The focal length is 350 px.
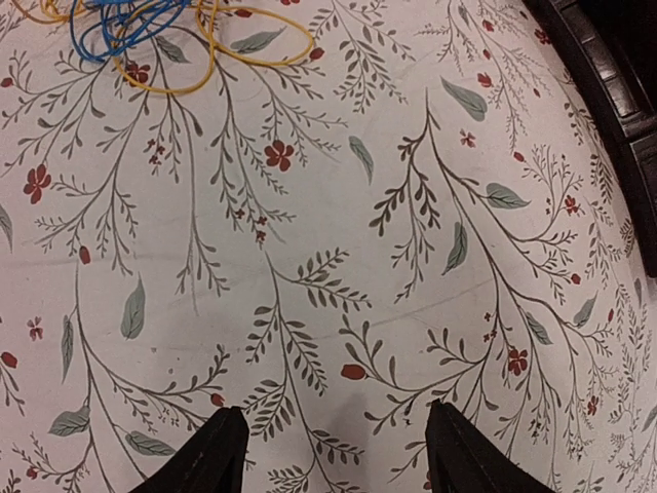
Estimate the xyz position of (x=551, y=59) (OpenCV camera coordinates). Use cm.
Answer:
(17.2, -14.4, 20.8)

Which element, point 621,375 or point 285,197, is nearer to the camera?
point 285,197

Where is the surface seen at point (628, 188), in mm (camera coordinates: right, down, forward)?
(228, -42, 197)

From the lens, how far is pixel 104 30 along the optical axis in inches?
5.46

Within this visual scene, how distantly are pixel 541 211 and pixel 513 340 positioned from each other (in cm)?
7.8

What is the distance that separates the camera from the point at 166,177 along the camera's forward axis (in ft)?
0.47

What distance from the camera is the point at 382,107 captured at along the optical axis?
168 millimetres

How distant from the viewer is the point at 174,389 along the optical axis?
0.427 ft

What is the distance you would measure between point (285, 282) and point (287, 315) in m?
0.01

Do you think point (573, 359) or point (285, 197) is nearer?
point (285, 197)

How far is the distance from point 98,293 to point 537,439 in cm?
24.7

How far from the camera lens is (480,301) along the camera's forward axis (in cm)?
16.4

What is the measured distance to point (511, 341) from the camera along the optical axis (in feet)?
0.54

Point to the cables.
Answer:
(144, 26)

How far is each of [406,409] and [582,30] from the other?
0.889 ft

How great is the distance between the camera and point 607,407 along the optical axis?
0.582ft

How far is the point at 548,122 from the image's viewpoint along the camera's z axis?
0.19 m
